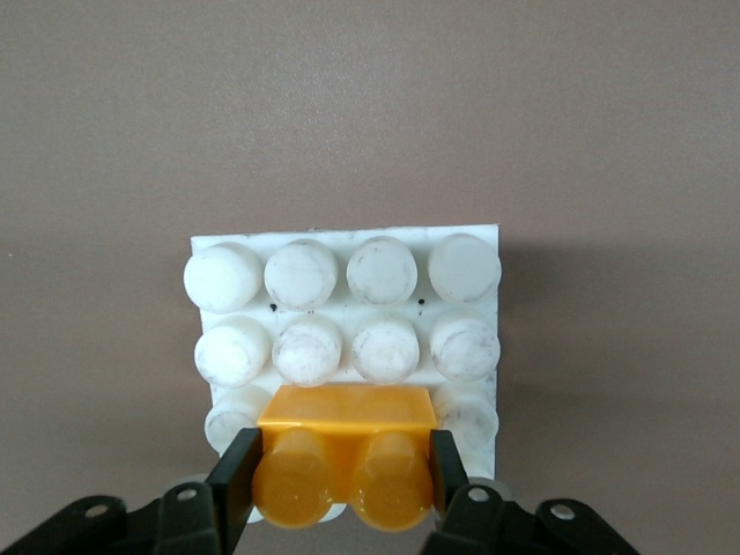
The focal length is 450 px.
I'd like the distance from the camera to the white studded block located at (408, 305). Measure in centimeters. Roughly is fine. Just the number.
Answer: 19
